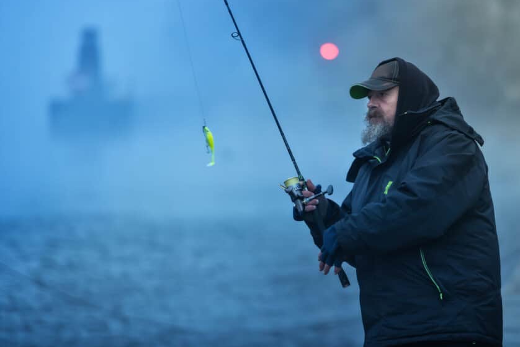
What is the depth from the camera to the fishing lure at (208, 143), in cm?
1189.1
